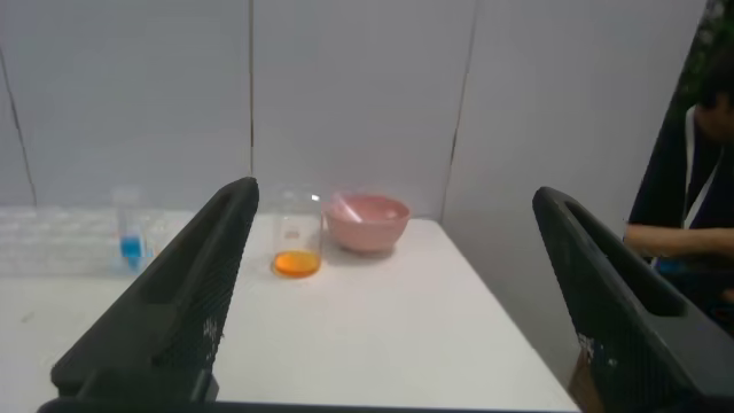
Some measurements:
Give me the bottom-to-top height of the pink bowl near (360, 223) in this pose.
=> It stands 75mm high.
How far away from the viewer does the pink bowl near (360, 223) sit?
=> Somewhere near 570mm.
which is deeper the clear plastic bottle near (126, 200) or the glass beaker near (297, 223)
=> Farther: the clear plastic bottle
